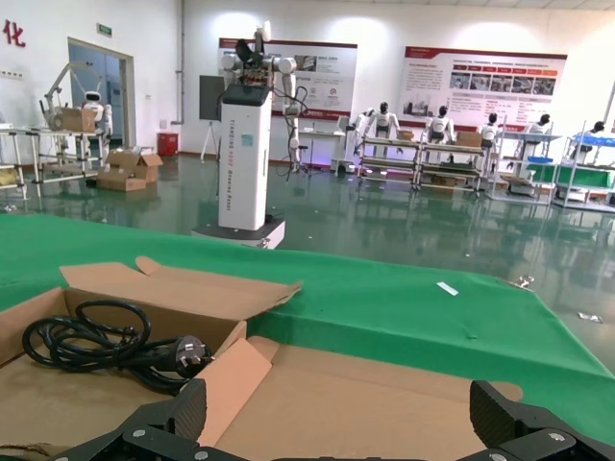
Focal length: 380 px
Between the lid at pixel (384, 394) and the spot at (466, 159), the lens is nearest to the lid at pixel (384, 394).
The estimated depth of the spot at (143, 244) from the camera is 0.80 m.
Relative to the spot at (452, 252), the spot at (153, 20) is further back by 2.80 m.
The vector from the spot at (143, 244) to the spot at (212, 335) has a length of 0.44 m.
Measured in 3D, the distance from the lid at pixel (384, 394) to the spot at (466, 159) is 5.94 m.
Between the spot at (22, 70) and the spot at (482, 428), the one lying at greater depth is the spot at (22, 70).
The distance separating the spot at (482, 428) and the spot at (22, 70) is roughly 5.95 m.
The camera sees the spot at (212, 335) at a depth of 0.44 m.
